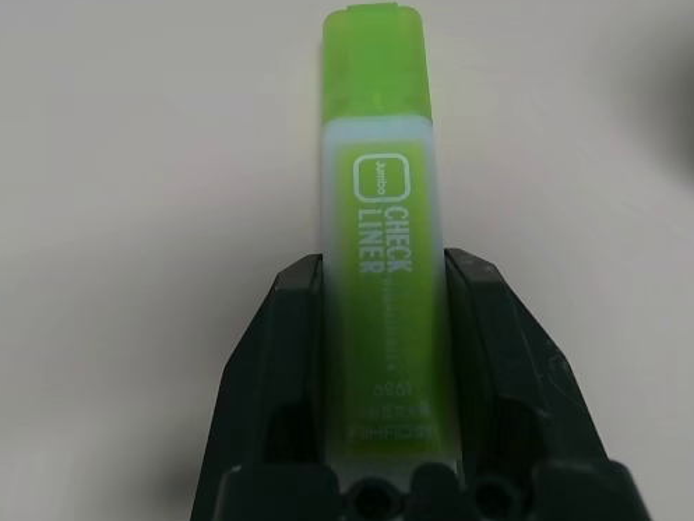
Estimate the distance that separates the lime-green highlighter at (377, 194) and the spot at pixel (467, 306). Measure in mm. Roughly is fine. Leave out the unit.
Answer: 31
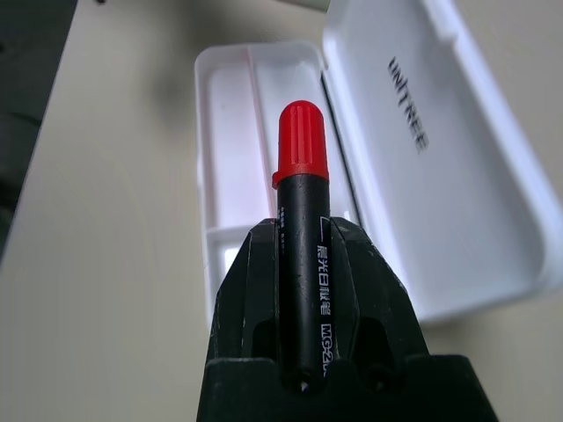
Estimate the distance that separates the spot at pixel (369, 297) and the marker at (303, 221). Measure in mm. Roughly is fine. Leave out the unit.
Answer: 33
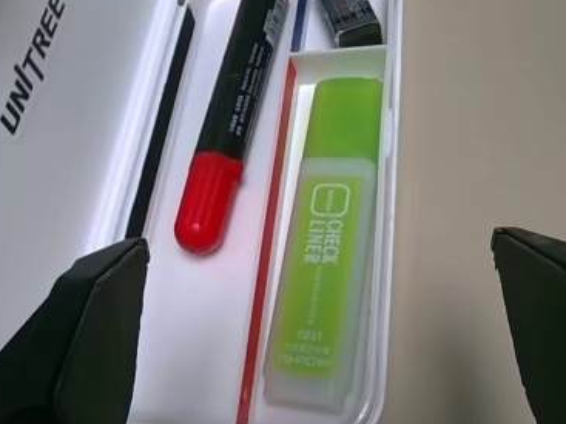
Estimate the distance that separates the spot at pixel (70, 133) and the lime-green highlighter at (333, 239). Measure in mm. Roughly is fine. Leave out the unit.
Answer: 90
